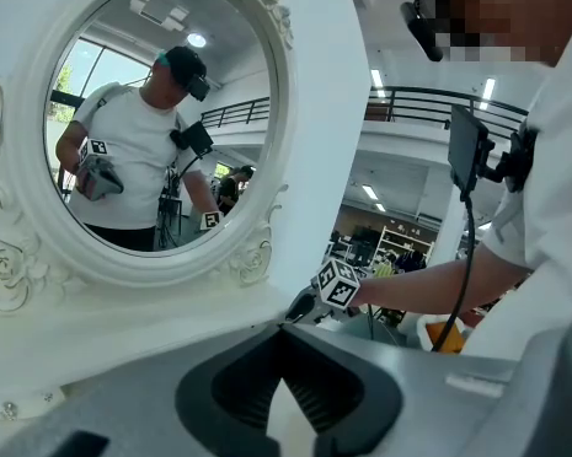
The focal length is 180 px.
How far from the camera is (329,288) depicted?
0.373 meters

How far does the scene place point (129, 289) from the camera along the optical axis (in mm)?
255

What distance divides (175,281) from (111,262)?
0.419 feet

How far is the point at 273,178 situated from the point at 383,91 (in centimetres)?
381.9

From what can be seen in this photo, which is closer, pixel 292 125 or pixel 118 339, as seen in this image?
pixel 118 339

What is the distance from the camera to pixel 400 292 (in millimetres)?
355

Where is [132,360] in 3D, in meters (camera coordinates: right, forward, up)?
(-0.217, 0.177, -0.188)

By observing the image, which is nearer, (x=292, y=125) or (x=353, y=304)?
(x=353, y=304)

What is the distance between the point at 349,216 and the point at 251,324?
18.574ft

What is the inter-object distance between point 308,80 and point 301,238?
55.9 centimetres

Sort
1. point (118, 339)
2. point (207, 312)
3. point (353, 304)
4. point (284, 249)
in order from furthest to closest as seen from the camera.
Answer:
1. point (284, 249)
2. point (353, 304)
3. point (207, 312)
4. point (118, 339)

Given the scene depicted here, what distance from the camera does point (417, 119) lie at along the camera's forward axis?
8.550 feet

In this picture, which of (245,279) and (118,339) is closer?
(118,339)

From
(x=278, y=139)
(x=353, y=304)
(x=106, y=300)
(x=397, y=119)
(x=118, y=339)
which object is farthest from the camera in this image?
(x=397, y=119)

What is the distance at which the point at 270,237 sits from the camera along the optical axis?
546mm

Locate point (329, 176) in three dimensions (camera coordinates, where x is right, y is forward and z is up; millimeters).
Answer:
(190, 801, 231)

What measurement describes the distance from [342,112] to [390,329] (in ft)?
9.408

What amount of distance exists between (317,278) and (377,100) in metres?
3.823

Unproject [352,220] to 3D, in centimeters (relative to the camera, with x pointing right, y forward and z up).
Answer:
(204.4, 559.0, 25.5)

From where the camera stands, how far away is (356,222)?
5.537 meters

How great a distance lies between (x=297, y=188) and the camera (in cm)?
60.3

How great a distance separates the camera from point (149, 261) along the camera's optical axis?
0.283 m

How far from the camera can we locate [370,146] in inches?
107.82
